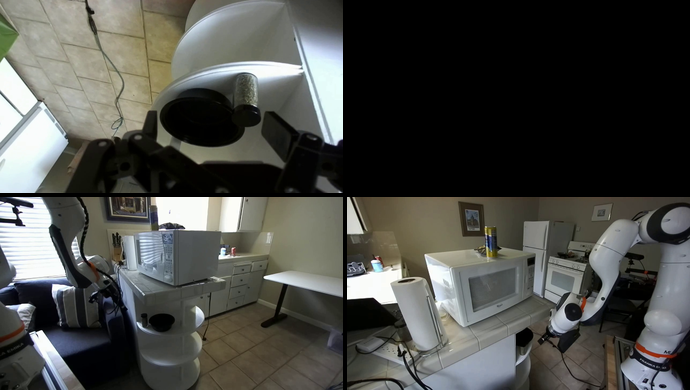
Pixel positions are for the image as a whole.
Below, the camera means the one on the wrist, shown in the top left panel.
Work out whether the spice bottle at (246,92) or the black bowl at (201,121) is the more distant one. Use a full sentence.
Between the spice bottle at (246,92) and the black bowl at (201,121), the one lying at greater depth is the black bowl.
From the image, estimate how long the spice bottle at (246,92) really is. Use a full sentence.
Based on the photo, the length of the spice bottle at (246,92) is estimated at 9.7 cm.
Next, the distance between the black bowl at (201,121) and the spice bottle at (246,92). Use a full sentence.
The segment joining the black bowl at (201,121) and the spice bottle at (246,92) has a length of 18.7 cm.
